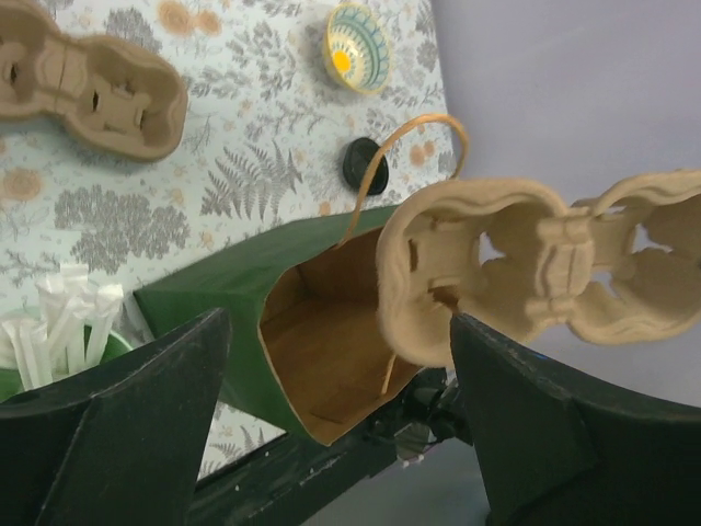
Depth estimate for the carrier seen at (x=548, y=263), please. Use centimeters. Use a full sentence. The carrier seen at (x=548, y=263) is at a depth of 23.2 cm.
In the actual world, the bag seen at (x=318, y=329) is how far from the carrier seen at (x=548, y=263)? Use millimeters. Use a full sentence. The real-world distance between the bag seen at (x=318, y=329) and the carrier seen at (x=548, y=263) is approximately 283 mm.
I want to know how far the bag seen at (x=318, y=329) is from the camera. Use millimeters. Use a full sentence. Relative to the camera, the bag seen at (x=318, y=329) sits at a depth of 470 mm.
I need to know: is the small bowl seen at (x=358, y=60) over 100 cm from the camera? no
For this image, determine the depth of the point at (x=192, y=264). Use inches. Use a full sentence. Relative to the camera, the point at (x=192, y=264) sits at a depth of 19.0 in.
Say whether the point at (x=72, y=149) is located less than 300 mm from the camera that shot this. no
